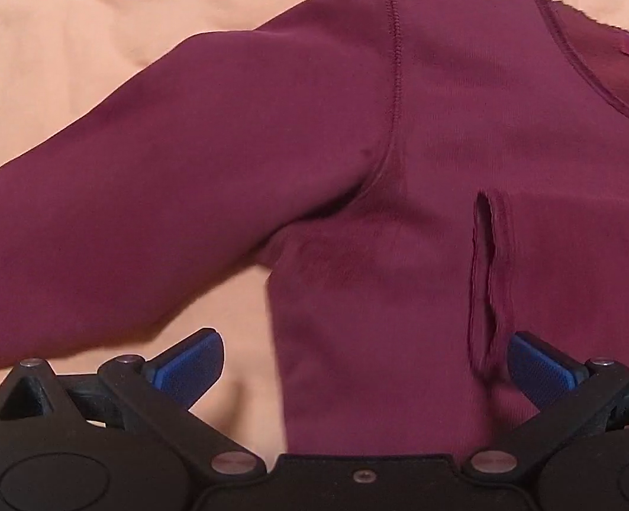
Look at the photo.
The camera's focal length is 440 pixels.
Locate a cuff with one point. (487, 270)
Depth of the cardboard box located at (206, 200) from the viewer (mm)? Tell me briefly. I can't see the cardboard box here.
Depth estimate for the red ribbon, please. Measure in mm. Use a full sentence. This image doesn't seem to have a red ribbon in it.
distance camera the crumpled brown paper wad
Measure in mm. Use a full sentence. I can't find the crumpled brown paper wad in this picture.
